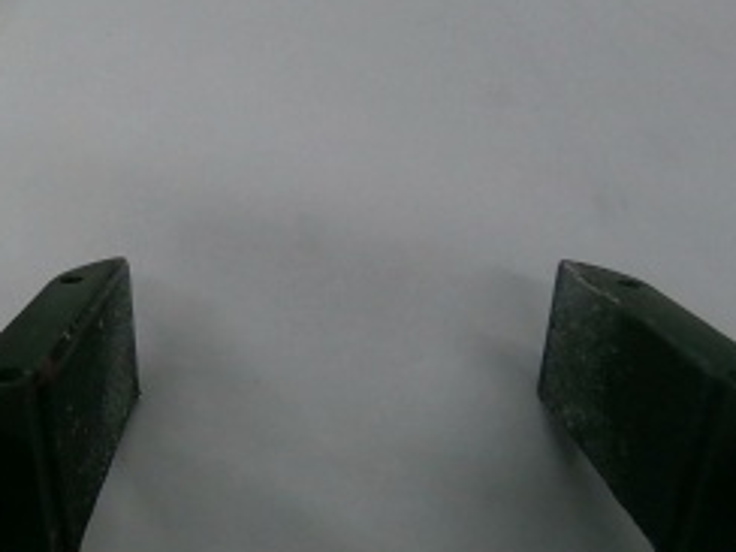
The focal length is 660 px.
From the camera's point of view, which is nearer: the surface at 683,98 or the surface at 469,218? Answer in JSON.
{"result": "surface at 469,218"}
Check whether the distance from the camera to the surface at 342,315 exceeds 6 cm. Answer in JSON.
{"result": true}
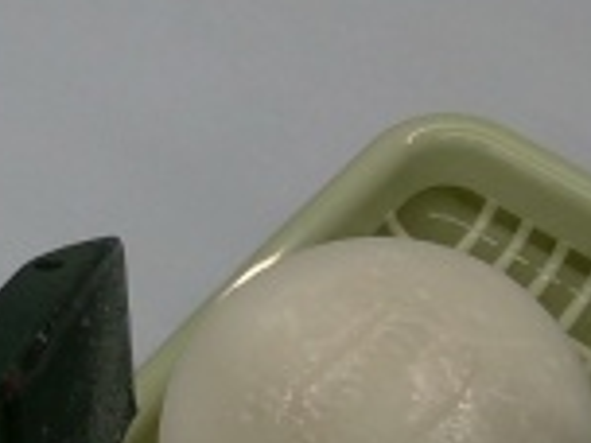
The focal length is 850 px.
From the camera's point of view, which is nearer: the surface at 153,223 or the surface at 581,386? Answer in JSON.
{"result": "surface at 581,386"}
Check whether the distance from the camera to the surface at 526,9 exceeds 30 cm. Answer in JSON.
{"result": false}
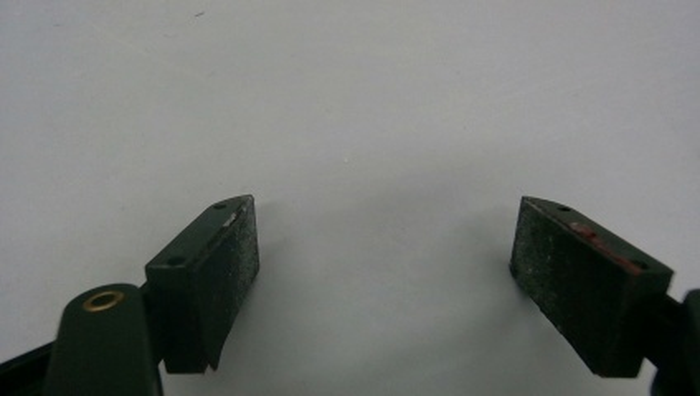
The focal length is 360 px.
From the camera's point of view, which is nearer: the surface at 486,315 or the surface at 378,71? Answer in JSON.
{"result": "surface at 486,315"}
Check whether the distance from the camera to the surface at 492,299 exceeds 8 cm. Answer in JSON.
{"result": true}
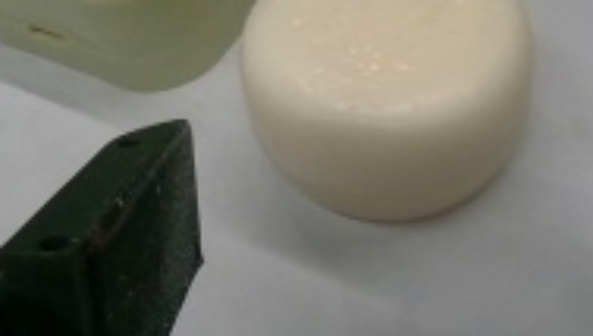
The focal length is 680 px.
From the camera's point of view, which is nearer: the surface at 481,227 or the surface at 396,117? Answer in JSON.
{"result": "surface at 396,117"}
Check whether the distance from the camera to the surface at 76,92 exceeds 30 cm. Answer in JSON.
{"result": false}
